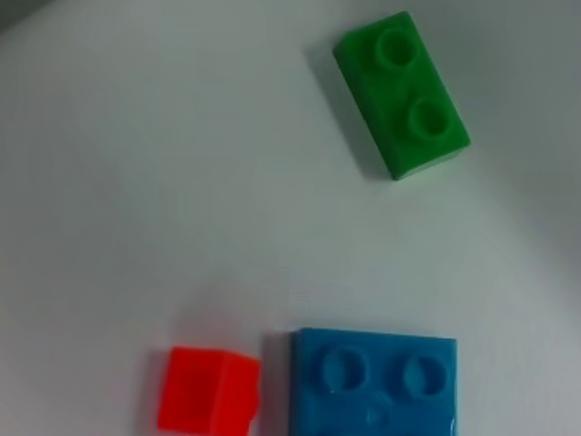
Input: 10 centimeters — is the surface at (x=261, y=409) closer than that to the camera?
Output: no
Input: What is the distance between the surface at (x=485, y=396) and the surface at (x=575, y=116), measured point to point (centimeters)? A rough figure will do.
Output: approx. 6 centimeters
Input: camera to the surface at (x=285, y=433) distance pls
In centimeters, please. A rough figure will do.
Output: approx. 19 centimeters
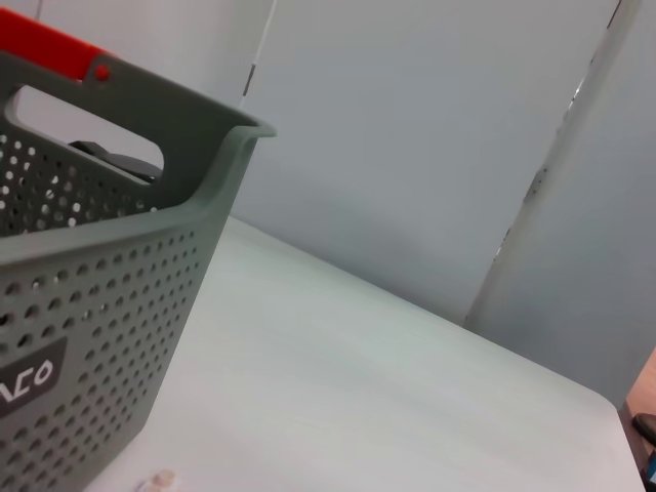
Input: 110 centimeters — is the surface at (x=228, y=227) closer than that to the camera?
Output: yes
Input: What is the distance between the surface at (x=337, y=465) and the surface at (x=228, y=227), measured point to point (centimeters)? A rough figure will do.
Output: approx. 45 centimeters
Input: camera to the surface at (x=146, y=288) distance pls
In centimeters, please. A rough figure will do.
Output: approx. 26 centimeters
